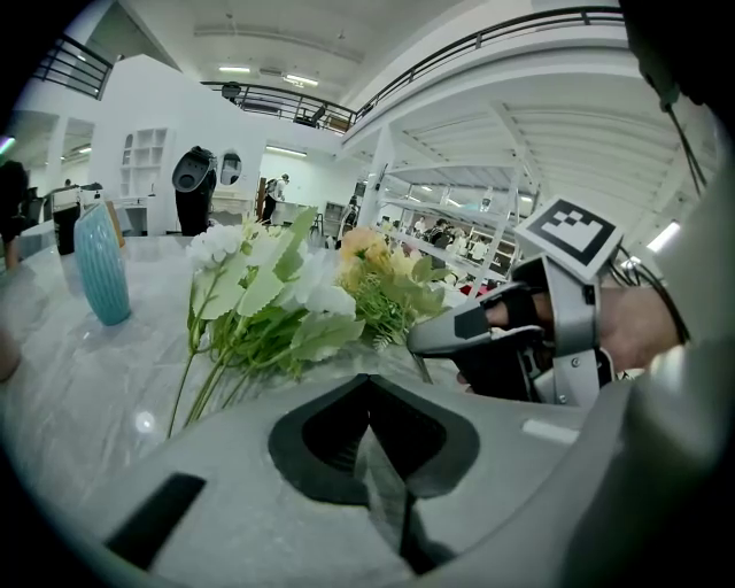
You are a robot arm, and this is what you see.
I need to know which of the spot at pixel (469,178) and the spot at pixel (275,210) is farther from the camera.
spot at pixel (275,210)
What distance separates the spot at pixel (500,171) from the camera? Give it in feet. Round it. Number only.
3
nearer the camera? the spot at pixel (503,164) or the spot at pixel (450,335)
spot at pixel (450,335)
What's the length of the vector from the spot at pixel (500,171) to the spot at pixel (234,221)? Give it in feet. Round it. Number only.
11
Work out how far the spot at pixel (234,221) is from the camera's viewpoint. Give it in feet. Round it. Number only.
8
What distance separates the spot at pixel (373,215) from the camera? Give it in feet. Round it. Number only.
8
